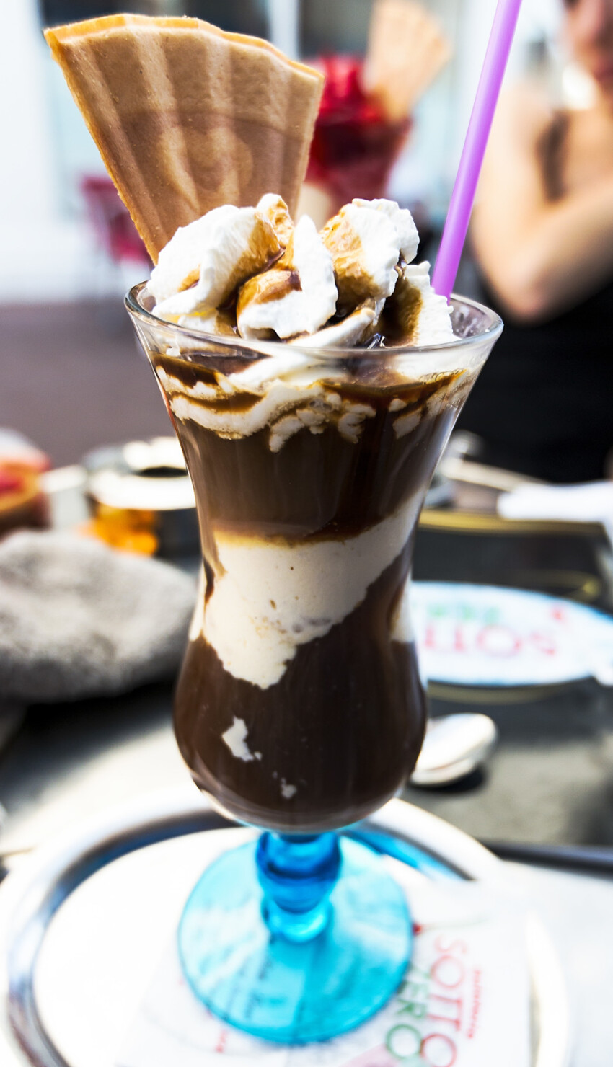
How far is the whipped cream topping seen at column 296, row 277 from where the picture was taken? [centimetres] about 24 centimetres
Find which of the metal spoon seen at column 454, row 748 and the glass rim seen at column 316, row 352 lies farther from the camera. the metal spoon
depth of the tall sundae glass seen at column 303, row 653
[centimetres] about 27 centimetres
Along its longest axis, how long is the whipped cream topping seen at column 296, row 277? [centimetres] about 6 centimetres
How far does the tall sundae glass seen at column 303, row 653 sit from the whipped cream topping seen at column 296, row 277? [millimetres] about 96 millimetres
